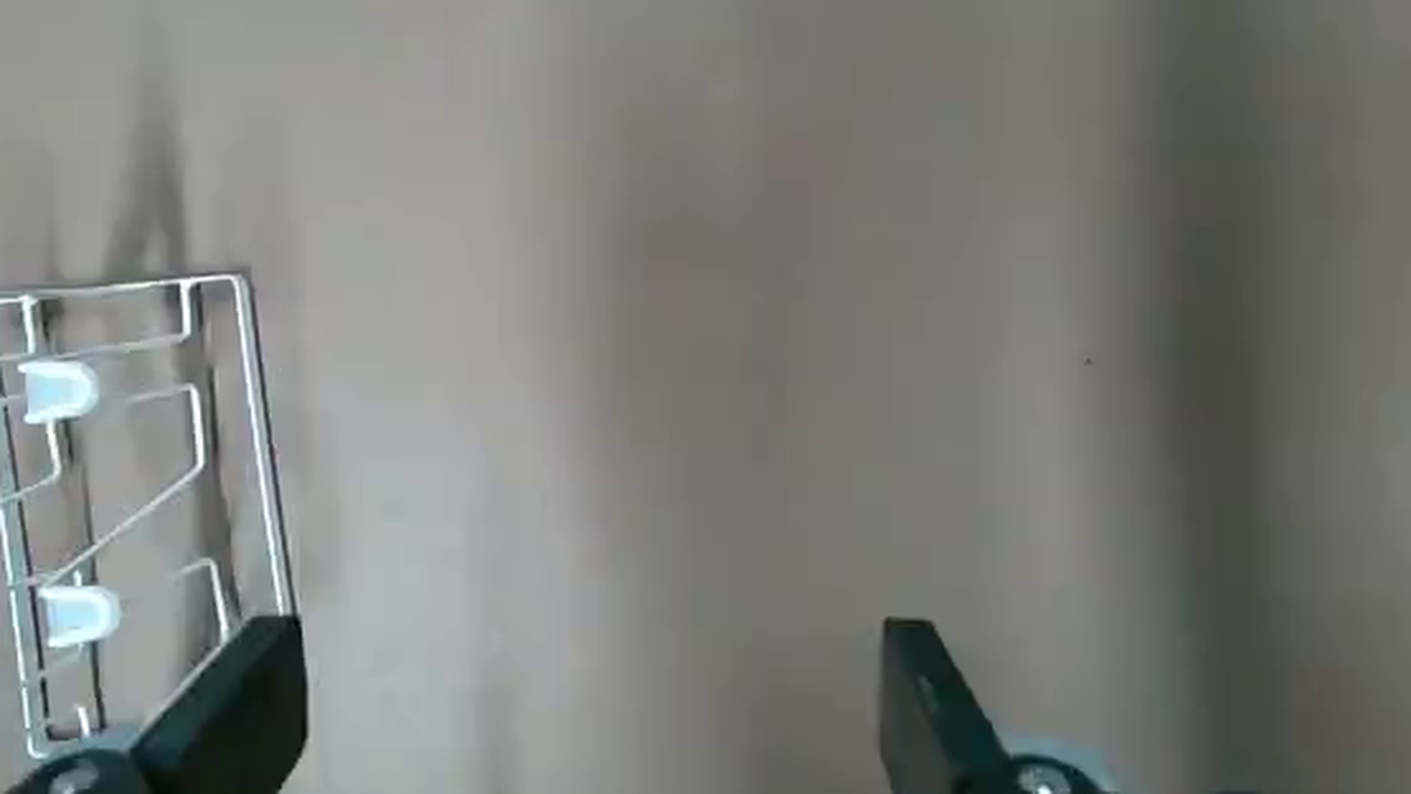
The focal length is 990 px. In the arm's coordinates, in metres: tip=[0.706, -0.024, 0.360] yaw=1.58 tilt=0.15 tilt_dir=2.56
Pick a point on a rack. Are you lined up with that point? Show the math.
Rack: pixel (115, 457)
Spot straight below the gripper: (589, 413)
Error right in the picture ≈ -0.240 m
Error up in the picture ≈ -0.020 m
Picture right, in the arm's axes = (cos(yaw), sin(yaw)) = (cos(1.58), sin(1.58)) = (-0.009, 1.000)
Picture up, in the arm's axes = (-sin(yaw), cos(yaw)) = (-1.000, -0.009)
Move = error right * picture right + error up * picture up = -0.240 * (-0.009, 1.000) + (-0.020) * (-1.000, -0.009) = (0.022, -0.240) m
New position = tip + move = (0.706, -0.024) + (0.022, -0.240) = (0.728, -0.264) m
Distance to move = sqrt(0.022^2 + (-0.240)^2) = 0.241 m
Lined up (within 0.02 m)? 0.241 >= 0.02, so no
